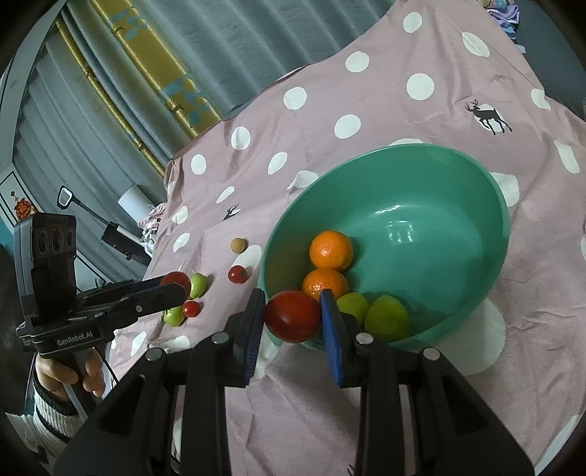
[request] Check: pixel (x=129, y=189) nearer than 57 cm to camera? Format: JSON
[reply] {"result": false}
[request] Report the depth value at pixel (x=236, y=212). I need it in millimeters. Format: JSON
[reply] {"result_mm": 506}
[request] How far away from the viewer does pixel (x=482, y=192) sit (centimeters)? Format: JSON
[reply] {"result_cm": 13}
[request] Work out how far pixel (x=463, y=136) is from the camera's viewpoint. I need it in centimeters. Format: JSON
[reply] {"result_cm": 27}
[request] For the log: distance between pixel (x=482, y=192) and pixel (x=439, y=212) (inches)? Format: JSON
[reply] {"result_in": 3}
